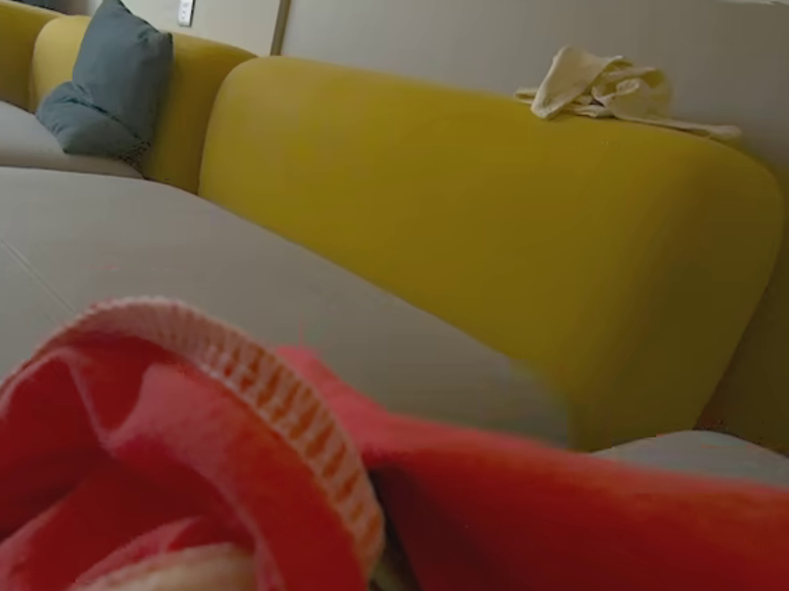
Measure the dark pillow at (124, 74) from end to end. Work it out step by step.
Real size ≈ 32.0 cm
Edges: (77, 153), (153, 27)
Size in pixels = √((153 − 77)² + (153 − 27)²) = 147 px
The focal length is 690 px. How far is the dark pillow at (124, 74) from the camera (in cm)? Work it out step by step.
Depth = focal length × real size / size in pixels = 690 × 32.0 / 147 = 150.2 cm
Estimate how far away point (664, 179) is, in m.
0.76
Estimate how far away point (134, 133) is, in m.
1.54
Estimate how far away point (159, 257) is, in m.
0.91
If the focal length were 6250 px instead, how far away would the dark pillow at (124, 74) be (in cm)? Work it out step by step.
Depth = focal length × real size / size in pixels = 6250 × 32.0 / 147 = 1360.5 cm
